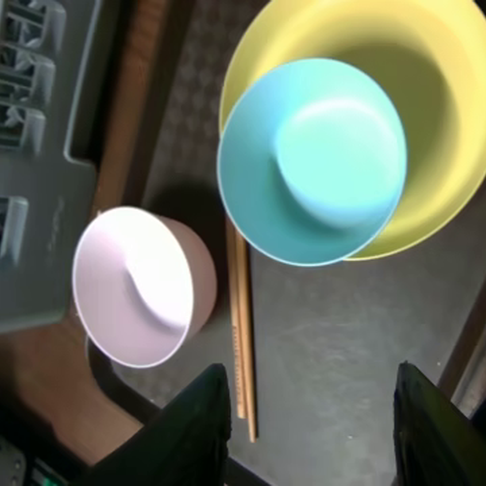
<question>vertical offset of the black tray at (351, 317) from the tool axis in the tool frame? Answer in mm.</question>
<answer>The TCP, moving up or down in gripper coordinates to center on the black tray at (351, 317), needs to go 104 millimetres down.</answer>
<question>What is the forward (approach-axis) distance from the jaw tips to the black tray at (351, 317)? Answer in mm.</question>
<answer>The fingertips would draw level with the black tray at (351, 317) after a forward move of 183 millimetres.</answer>
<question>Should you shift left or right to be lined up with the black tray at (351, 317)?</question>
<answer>To bring the tool in line with the black tray at (351, 317), nudge it right.</answer>
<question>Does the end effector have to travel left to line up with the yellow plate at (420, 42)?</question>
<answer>no</answer>
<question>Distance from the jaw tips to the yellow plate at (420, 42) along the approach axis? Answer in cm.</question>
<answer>The fingertips would draw level with the yellow plate at (420, 42) after a forward move of 22.0 centimetres.</answer>
